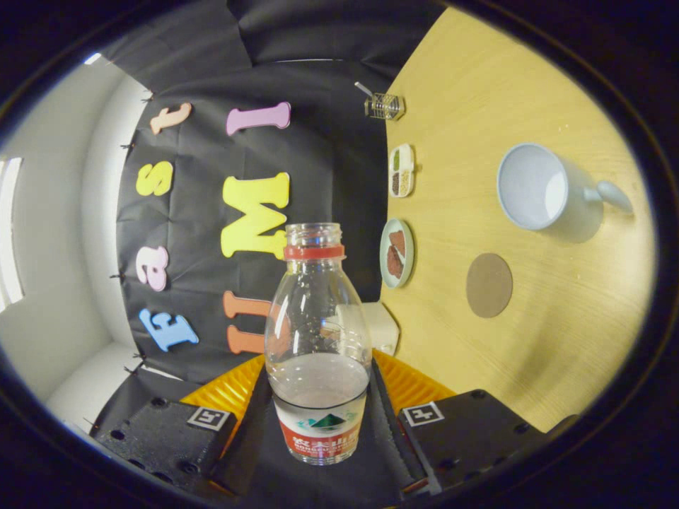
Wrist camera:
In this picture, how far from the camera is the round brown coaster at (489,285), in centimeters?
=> About 25.8 cm from the camera.
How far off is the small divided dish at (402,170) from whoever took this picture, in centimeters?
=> That's 57.0 cm.
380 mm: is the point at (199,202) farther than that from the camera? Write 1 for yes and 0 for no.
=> 1
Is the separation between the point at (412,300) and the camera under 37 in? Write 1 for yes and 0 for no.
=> 1
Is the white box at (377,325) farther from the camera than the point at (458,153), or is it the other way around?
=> I'd go with the white box at (377,325).
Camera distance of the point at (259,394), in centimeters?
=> Estimated at 9.0 cm.
